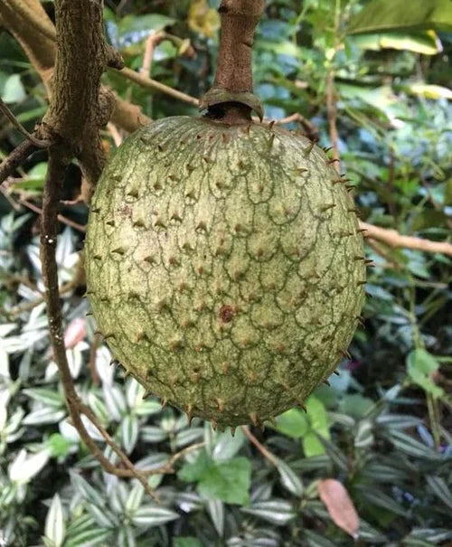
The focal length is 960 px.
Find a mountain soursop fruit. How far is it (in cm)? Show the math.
Location: (223, 266)
Opposite edges: (177, 117), (272, 415)
Size in pixels = √((272 − 177)² + (415 − 117)²) = 313 px
Actual size ≈ 14.9 cm
Depth = focal length × actual size ÷ size in pixels = 960 × 14.9 ÷ 313 = 45.7 cm
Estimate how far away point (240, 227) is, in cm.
44.7
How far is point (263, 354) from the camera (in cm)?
45.2
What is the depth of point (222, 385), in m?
0.455
